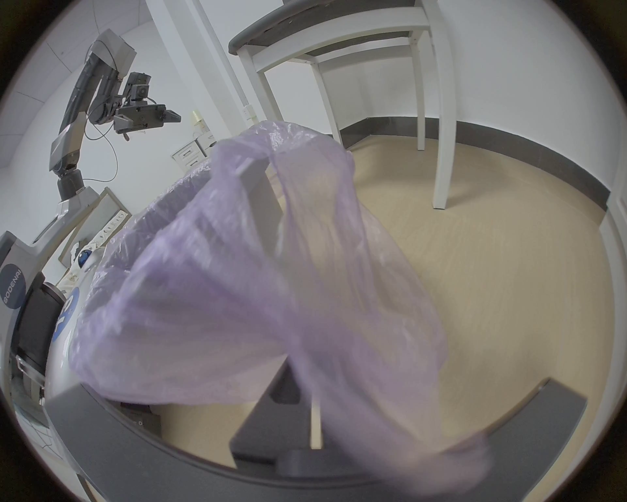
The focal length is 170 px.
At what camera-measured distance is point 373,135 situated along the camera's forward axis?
0.756 m

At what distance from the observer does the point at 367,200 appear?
1.351ft

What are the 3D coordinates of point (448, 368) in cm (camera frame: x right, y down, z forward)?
(17.5, 15.0, 15.2)

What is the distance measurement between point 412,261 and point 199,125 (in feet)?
9.392

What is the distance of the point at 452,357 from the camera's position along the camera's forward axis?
15.8 cm

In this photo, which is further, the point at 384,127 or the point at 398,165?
the point at 384,127

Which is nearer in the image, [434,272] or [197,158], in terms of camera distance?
[434,272]

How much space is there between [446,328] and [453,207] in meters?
0.276

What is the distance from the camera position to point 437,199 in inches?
12.07

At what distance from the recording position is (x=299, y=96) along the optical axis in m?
0.574

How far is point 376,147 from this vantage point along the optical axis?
627mm

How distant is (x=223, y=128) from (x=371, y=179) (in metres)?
1.220

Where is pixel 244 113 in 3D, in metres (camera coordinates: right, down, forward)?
(-0.467, -0.933, 0.904)

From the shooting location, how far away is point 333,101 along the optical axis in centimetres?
53.2

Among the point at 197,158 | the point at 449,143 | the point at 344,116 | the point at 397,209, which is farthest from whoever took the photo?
the point at 197,158

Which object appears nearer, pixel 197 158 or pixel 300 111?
pixel 300 111

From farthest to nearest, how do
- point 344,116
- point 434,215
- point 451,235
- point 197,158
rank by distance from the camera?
point 197,158, point 344,116, point 434,215, point 451,235

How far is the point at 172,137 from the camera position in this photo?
155.9cm

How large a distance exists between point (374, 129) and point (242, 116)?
90.9 centimetres

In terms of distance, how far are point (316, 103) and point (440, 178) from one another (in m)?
0.587

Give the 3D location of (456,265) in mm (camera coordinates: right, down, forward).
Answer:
(243, 25, 233)

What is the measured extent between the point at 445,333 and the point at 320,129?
0.806 metres

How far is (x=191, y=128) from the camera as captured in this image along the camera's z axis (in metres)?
1.669
